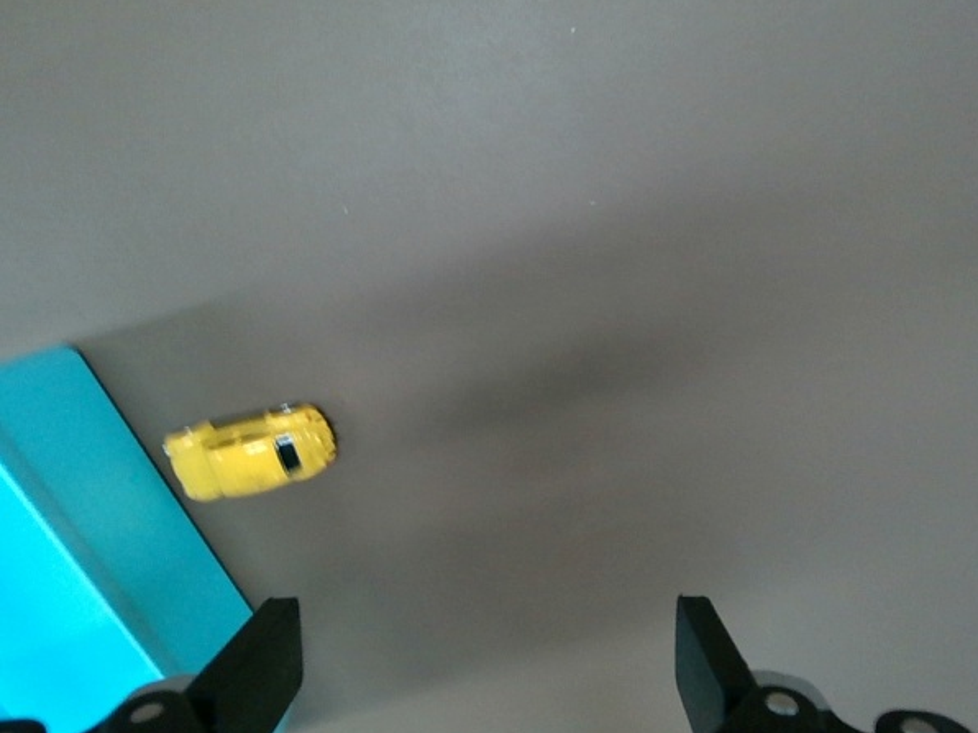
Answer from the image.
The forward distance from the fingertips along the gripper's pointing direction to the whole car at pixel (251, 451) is 9.0 inches.
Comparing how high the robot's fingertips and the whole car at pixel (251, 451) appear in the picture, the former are lower.
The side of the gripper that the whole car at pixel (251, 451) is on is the left.
